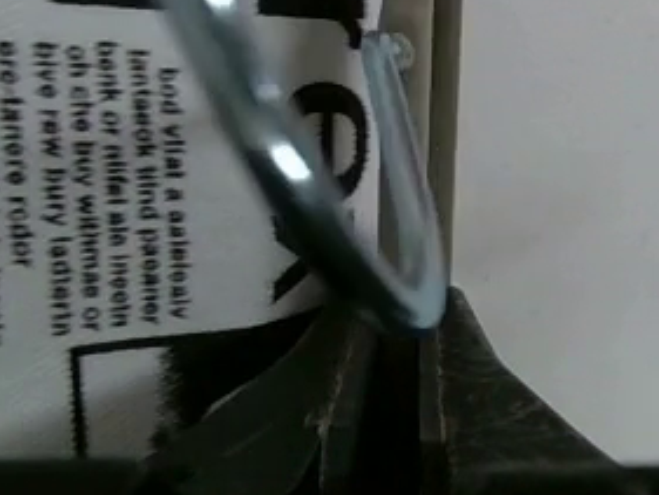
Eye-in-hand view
Prompt: Estimate how far from the lens point (x=336, y=174) is. (in cm)
Response: Looks like 13.6 cm.

Prompt: Which has more distance from the camera: point (x=453, y=458) or point (x=603, y=134)?
Response: That would be point (x=603, y=134).

Prompt: Estimate the real-world distance between point (x=231, y=179) and point (x=139, y=165). (in cm)
Response: Around 1.2 cm, point to point.

Prompt: What depth would a depth sensor at the camera report for point (x=266, y=102), in cm?
Response: Its depth is about 12.8 cm.

